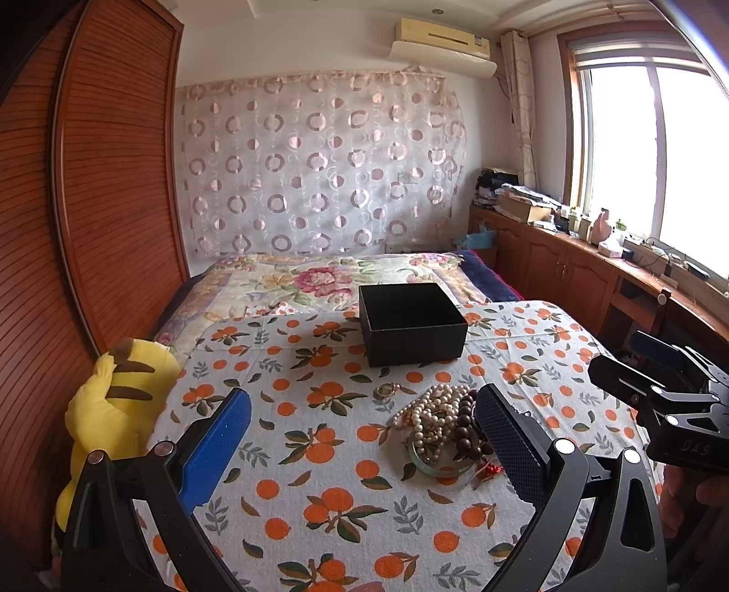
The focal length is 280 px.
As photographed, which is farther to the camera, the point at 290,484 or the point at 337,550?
the point at 290,484

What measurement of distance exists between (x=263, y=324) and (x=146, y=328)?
0.760 metres

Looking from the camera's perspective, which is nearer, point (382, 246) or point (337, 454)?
point (337, 454)

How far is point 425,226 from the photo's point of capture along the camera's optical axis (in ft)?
7.300

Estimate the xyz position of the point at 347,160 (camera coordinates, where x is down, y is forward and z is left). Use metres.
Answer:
(-1.133, 1.905, 0.128)

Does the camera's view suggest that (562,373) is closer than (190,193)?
Yes

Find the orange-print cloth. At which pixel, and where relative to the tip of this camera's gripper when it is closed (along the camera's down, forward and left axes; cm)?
(319, 456), offset (10.4, 10.8, 4.2)

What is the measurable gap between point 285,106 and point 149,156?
1274mm

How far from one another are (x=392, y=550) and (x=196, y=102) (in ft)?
8.407

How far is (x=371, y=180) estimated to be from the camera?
201.2 cm

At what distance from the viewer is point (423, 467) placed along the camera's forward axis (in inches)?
8.71

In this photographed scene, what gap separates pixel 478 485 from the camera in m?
0.203

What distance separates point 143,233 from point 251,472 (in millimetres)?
1042

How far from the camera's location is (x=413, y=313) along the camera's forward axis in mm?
449

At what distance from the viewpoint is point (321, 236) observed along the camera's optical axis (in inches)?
84.97

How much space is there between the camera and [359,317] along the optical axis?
0.459 meters

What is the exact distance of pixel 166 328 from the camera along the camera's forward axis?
0.779m

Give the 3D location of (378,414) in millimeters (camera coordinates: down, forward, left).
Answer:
(112, 287, -15)
